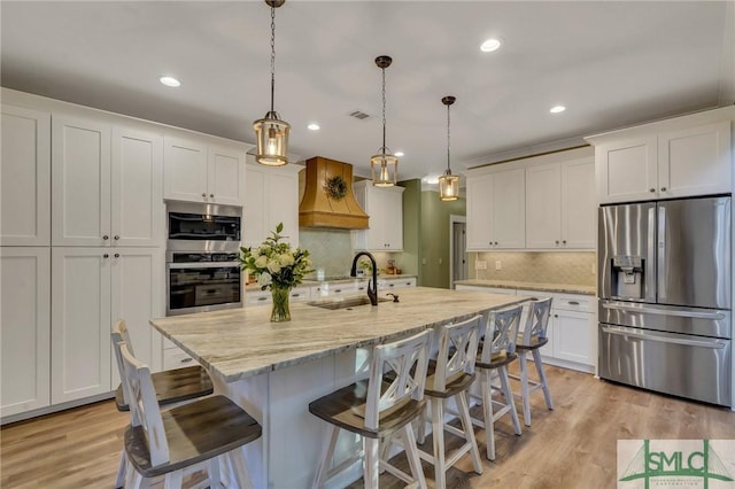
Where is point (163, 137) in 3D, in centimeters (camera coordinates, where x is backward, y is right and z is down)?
(-328, -192, -101)

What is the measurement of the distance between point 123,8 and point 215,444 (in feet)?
7.62

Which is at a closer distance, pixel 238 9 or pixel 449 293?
pixel 238 9

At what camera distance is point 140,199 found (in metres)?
3.15

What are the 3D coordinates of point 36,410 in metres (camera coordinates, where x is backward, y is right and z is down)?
(-2.71, -2.59, 1.30)

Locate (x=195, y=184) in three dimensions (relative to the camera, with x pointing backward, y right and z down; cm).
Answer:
(-348, -172, -60)

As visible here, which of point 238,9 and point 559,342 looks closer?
point 238,9

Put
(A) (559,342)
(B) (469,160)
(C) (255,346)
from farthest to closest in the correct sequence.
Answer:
(B) (469,160) > (A) (559,342) > (C) (255,346)

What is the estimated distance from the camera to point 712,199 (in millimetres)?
2965

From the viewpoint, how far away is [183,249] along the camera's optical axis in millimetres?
3352

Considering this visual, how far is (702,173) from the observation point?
3.06 metres

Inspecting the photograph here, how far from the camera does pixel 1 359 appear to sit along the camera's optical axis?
253cm

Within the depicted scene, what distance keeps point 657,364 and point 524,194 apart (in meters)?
2.32

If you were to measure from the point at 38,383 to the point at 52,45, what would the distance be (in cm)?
246

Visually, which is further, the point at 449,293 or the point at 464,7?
the point at 449,293

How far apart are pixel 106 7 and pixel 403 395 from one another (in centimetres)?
261

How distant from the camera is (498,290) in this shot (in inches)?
176

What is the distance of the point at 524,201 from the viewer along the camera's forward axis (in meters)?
4.58

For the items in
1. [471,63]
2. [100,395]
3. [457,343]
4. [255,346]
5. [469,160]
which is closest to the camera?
[255,346]

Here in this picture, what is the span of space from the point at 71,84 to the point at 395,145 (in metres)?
3.19

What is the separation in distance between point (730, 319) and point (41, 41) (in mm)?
5556

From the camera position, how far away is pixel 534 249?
450 centimetres

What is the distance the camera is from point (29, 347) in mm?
2629
